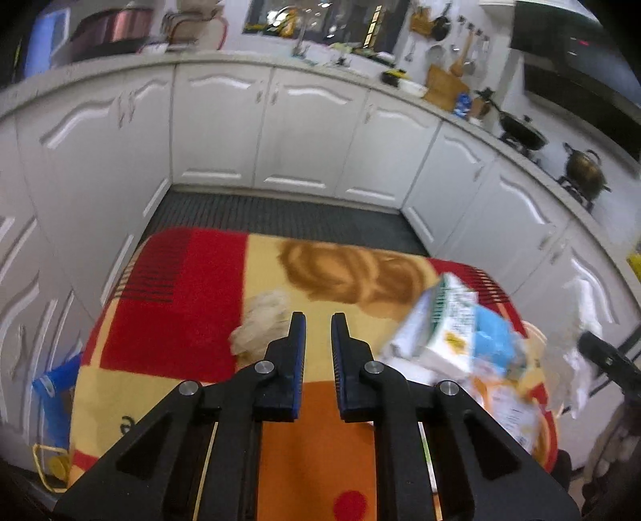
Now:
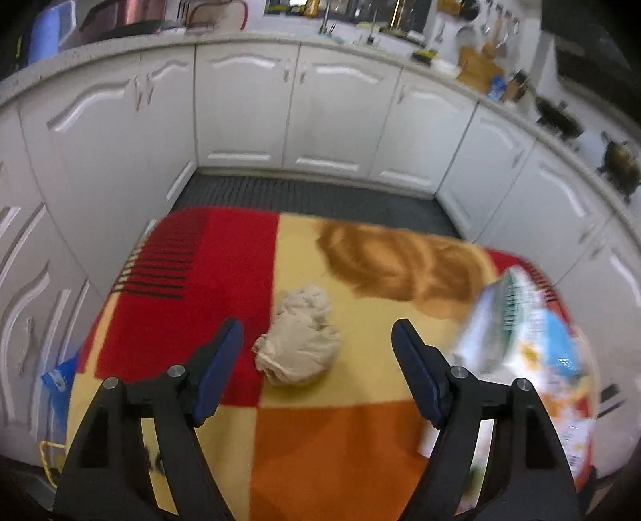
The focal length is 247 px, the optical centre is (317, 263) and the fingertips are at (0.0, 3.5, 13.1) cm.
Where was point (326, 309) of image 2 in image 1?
[285, 309]
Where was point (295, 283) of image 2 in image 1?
[260, 290]
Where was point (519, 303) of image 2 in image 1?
[448, 302]
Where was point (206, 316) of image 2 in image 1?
[190, 316]
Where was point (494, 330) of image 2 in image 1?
[425, 324]
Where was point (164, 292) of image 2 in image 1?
[156, 298]
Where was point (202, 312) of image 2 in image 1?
[187, 313]
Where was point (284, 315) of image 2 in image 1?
[251, 314]
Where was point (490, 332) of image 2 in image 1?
[423, 325]
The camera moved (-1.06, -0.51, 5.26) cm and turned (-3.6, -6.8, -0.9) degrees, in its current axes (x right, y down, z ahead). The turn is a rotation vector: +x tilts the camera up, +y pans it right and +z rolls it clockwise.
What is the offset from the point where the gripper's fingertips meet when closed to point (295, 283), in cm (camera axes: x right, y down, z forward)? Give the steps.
Match in image 1: (260, 290)
Lens distortion: too large to triangulate
Estimated depth ≈ 19.6 cm
Right of the camera = (x - centre x) · depth / focal length = (295 - 317) · 19.6 / 247 = -1.7 cm
Down from the camera = (y - centre y) · depth / focal length = (283 - 263) · 19.6 / 247 = 1.6 cm
Offset = (right, down, depth) - fingertips = (-1.7, 1.6, 19.6) - (0.0, 3.5, 13.1) = (-1.7, -1.9, 6.5) cm
Between the fingers? no
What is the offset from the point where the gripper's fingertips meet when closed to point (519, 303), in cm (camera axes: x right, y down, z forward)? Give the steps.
Match in image 1: (448, 302)
Lens distortion: too large to triangulate
Estimated depth ≈ 14.5 cm
Right of the camera ≈ 16.0 cm
Down from the camera ≈ 3.2 cm
Offset = (right, down, depth) - fingertips = (16.0, 3.2, 14.5) - (0.0, 3.5, 13.1) = (16.0, -0.3, 1.4) cm
Between the fingers? no
